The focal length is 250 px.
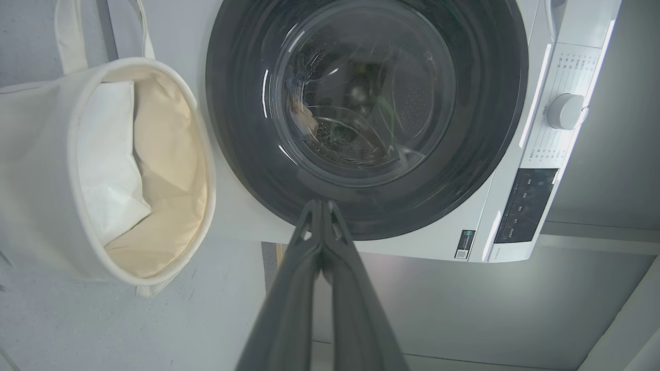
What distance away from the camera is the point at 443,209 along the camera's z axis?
1.261ft

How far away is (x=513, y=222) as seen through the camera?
0.403 metres

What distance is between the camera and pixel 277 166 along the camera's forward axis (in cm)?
44.0

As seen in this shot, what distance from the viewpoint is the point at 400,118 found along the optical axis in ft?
1.359

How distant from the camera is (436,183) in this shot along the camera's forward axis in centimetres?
40.2

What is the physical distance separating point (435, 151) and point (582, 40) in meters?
0.246

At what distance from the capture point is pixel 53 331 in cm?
41.1

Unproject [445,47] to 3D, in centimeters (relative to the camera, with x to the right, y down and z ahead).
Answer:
(16.9, -18.9, 36.0)

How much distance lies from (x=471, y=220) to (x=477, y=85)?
0.690 ft

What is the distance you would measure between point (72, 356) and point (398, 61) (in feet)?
2.590

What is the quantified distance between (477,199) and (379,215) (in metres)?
0.158

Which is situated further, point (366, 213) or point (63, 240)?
point (366, 213)

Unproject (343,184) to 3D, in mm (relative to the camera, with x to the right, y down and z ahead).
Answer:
(27, 10, 443)

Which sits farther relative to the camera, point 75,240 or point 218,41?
point 218,41

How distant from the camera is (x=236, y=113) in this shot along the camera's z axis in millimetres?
399

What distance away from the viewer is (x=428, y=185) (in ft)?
1.334

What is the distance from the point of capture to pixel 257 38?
36.4 centimetres

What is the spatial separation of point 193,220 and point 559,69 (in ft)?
1.984

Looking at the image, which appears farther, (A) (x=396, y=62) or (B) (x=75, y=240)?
(A) (x=396, y=62)

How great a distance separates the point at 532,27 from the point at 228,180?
1.777 ft

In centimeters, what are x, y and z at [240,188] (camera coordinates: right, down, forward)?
(-17.0, 1.9, 49.5)
